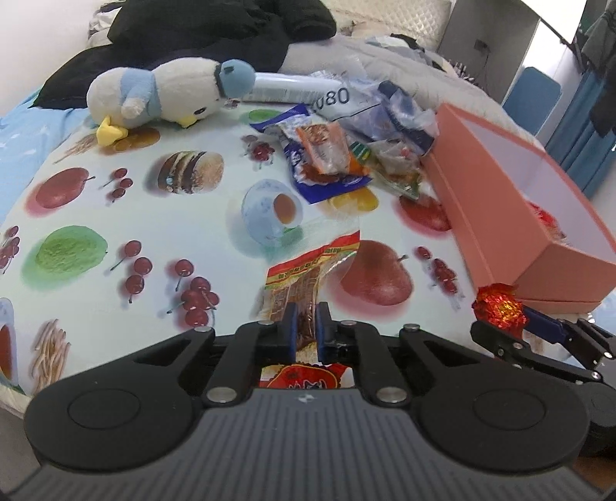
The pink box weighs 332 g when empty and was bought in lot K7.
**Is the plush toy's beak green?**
No, the plush toy's beak is yellow.

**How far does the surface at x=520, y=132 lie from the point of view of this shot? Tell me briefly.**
I'd say 716 mm.

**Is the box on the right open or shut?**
The box is open at the top.

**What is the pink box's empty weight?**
The pink box weighs 332 g when empty.

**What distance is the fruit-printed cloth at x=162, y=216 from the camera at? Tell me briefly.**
275 mm or so.

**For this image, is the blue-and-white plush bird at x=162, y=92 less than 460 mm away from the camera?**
Yes

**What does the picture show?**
Black robot grippers reach over a table with a printed cover, where snack wrappers, a plush toy and a pink box sit, with a bed behind.

